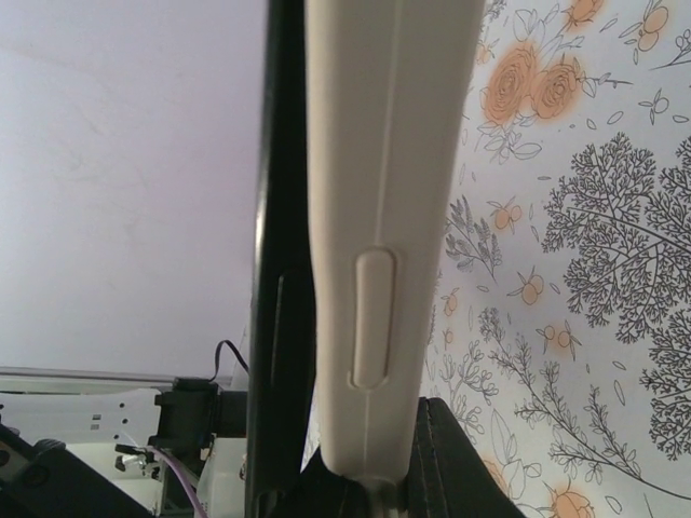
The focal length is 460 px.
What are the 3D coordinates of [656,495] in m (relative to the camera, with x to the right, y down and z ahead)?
(0.102, 0.078, 0.141)

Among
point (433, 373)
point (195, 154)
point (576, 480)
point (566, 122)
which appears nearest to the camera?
point (576, 480)

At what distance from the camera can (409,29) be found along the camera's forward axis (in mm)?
33

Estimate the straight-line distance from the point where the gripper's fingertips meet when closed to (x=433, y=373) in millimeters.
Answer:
194

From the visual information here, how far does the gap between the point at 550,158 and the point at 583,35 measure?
0.187 ft

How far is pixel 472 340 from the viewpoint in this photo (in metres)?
0.25

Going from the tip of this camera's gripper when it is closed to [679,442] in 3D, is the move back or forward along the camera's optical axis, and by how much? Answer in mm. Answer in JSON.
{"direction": "forward", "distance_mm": 43}

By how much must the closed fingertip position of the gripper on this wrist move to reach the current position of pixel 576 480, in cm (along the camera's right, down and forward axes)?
(7.9, 5.2, 7.7)

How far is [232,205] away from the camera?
80.8 centimetres

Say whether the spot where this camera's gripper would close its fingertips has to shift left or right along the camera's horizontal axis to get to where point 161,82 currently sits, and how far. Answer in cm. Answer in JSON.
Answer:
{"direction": "left", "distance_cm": 27.3}

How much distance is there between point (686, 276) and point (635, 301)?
2.0 centimetres

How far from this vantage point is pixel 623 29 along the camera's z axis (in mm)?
183

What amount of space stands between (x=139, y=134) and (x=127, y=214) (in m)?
0.14

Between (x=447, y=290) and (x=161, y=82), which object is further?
(x=161, y=82)

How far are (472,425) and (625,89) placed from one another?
6.85 inches

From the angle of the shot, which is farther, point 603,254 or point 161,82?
point 161,82

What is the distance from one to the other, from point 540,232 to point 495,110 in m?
0.09

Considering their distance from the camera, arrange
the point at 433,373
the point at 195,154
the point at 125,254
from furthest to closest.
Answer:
1. the point at 125,254
2. the point at 195,154
3. the point at 433,373

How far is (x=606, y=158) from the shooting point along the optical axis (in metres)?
0.18

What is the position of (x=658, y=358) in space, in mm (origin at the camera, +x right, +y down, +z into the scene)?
(106, 34, 148)

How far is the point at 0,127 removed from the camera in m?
0.68

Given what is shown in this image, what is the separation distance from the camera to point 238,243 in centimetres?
85.0

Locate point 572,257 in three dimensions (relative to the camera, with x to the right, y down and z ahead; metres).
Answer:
(0.098, -0.001, 0.191)

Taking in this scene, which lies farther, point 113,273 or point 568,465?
point 113,273

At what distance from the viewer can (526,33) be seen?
24.4 centimetres

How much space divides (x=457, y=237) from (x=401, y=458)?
230 mm

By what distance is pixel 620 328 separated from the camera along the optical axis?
16.4 centimetres
